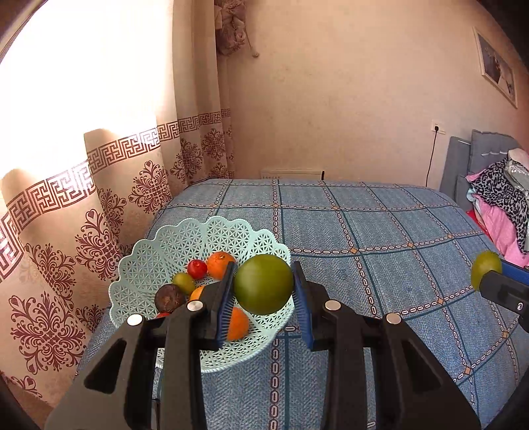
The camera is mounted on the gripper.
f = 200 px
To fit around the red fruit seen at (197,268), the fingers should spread 0.027 m.
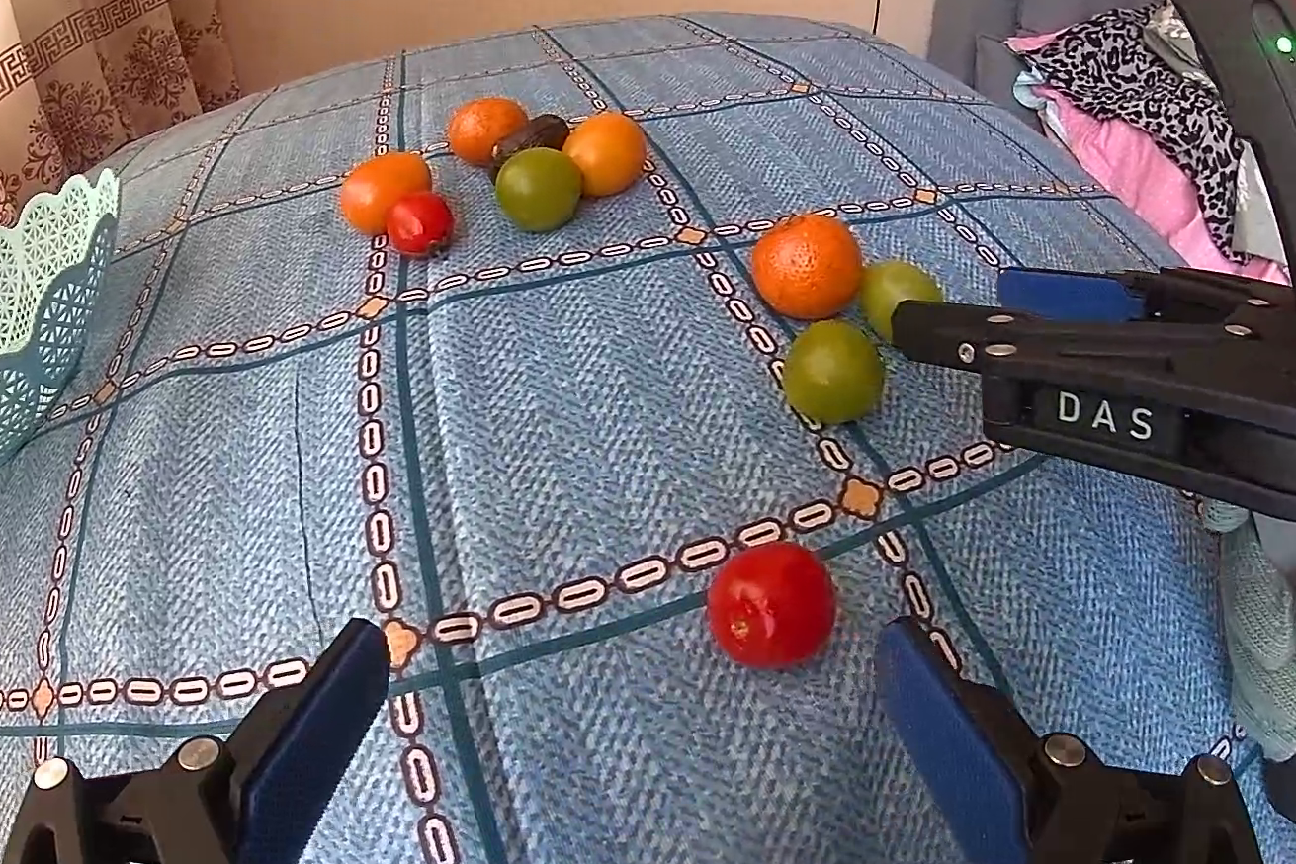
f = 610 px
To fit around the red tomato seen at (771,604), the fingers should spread 0.029 m.
